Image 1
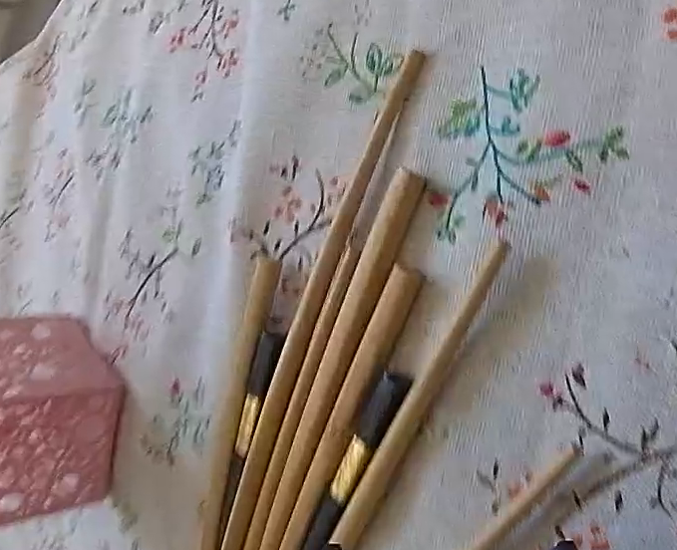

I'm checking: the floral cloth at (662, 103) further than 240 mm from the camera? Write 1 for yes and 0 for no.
0
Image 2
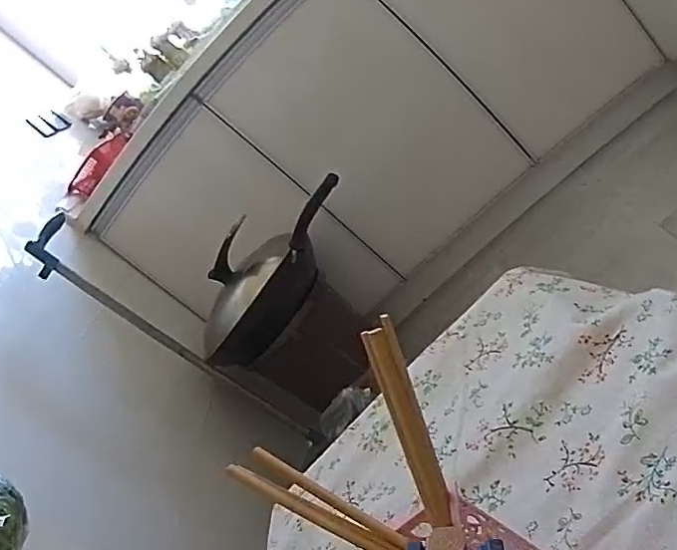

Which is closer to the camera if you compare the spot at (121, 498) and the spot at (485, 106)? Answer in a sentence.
The nearer one is the spot at (121, 498).
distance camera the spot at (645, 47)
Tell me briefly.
1213 mm or so.
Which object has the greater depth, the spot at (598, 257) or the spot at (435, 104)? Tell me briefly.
The spot at (435, 104), I'd say.
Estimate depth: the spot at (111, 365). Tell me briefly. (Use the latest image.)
Around 1121 mm.
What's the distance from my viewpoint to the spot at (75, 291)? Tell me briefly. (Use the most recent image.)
Maybe 1200 mm.
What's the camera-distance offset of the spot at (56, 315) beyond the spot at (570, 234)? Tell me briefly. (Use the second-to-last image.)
by 155 mm
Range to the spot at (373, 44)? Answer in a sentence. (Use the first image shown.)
It's roughly 177 mm from the lens.
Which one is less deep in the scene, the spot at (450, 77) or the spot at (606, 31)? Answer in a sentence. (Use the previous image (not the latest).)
The closer one is the spot at (606, 31).
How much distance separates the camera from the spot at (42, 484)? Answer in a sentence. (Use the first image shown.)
It's 242 mm away.
